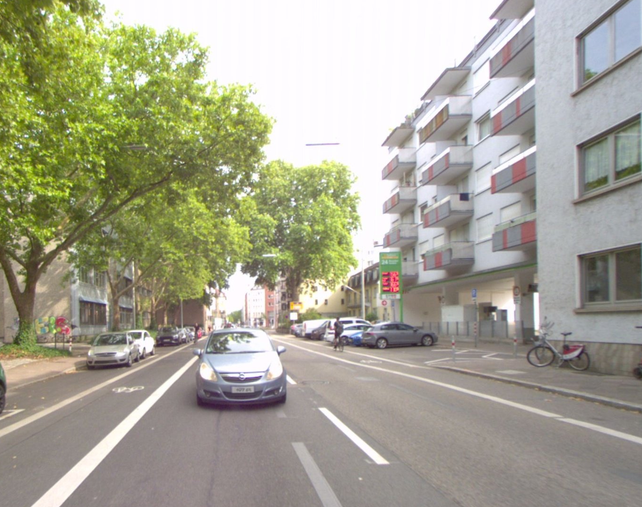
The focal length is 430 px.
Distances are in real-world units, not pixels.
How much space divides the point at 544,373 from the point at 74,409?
12.3m

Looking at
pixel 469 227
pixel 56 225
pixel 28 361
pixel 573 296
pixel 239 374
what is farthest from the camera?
pixel 469 227

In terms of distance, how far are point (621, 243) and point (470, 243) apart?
16.1 metres

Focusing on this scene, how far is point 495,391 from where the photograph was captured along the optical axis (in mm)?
10842

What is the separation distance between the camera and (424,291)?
39.0 metres

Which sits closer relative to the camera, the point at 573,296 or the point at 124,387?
the point at 124,387

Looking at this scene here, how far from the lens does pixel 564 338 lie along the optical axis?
44.4ft

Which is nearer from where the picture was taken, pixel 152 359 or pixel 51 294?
pixel 152 359

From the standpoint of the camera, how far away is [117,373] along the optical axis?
14290 mm

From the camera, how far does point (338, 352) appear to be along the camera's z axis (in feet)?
75.2

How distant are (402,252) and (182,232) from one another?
16661 mm

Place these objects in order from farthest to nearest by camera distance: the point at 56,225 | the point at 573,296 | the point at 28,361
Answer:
the point at 56,225
the point at 28,361
the point at 573,296

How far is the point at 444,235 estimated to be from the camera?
31.9 meters

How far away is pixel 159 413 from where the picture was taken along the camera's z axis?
7292 mm

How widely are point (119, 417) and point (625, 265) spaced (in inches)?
574

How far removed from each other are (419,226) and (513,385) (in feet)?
81.7

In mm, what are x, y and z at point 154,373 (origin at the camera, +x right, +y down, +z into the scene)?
(-5884, 4137, 13901)

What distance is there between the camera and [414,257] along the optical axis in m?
36.7

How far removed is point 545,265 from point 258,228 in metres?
54.0

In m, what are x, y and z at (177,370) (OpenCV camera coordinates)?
(-5.21, 4.17, 14.41)

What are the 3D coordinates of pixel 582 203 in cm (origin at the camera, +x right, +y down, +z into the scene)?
(640, -109, 1321)

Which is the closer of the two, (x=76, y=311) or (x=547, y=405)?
(x=547, y=405)

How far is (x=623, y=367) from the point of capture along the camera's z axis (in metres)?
11.7
